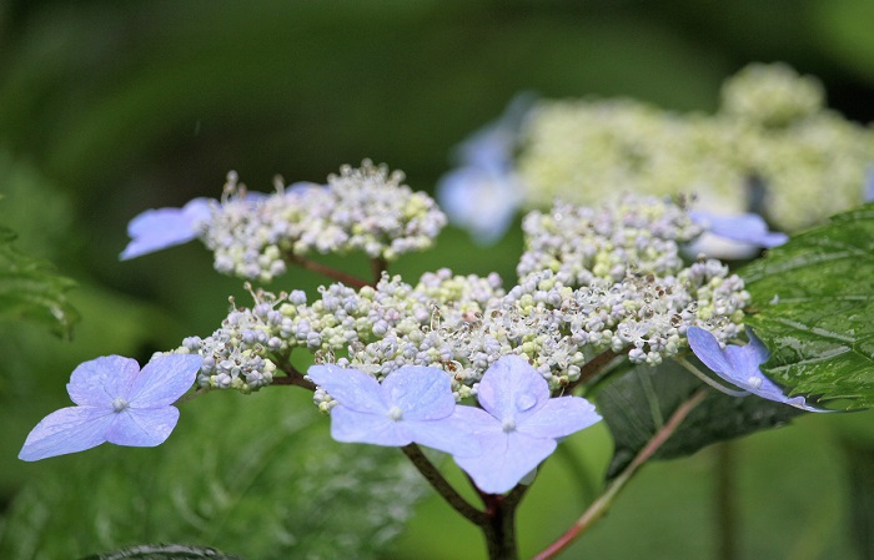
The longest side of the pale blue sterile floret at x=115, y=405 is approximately 28 mm.
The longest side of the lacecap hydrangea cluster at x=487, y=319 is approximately 82 mm.
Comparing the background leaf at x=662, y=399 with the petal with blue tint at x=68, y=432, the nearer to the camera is the petal with blue tint.
